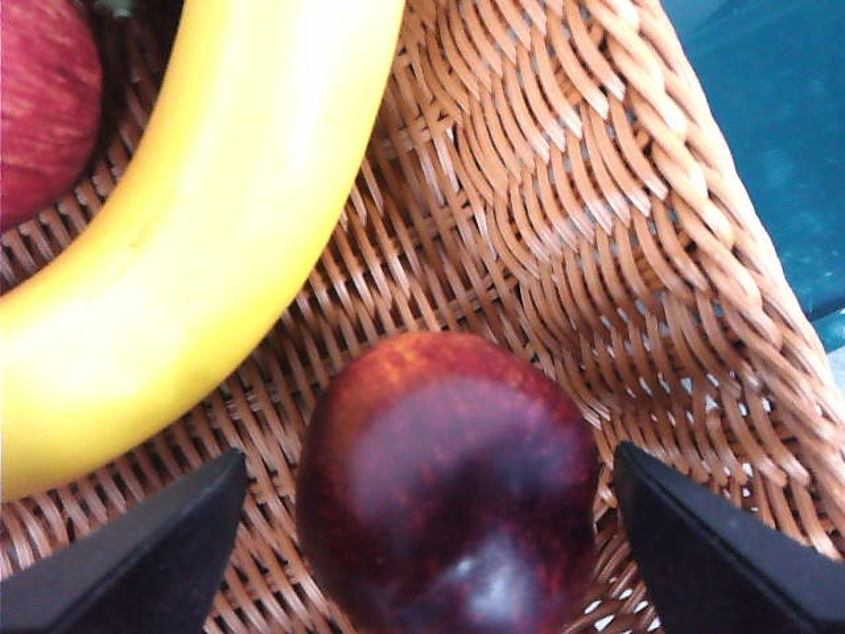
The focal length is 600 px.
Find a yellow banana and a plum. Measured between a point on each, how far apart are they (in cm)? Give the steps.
Yellow banana: at (197, 223), depth: about 11.2 cm
Plum: at (450, 482), depth: about 9.8 cm
Difference in the image plane: about 6.5 cm
Depth difference = 11.2 - 9.8 = 1.4 cm
Straight-line distance = sqrt(difference in the image plane^2 + depth difference^2) = sqrt(6.5^2 + 1.4^2) = 6.6 cm
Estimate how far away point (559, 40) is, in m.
0.117
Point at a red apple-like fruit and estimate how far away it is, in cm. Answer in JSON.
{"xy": [41, 107], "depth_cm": 11.1}
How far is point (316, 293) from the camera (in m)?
0.158
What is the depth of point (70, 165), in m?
0.124
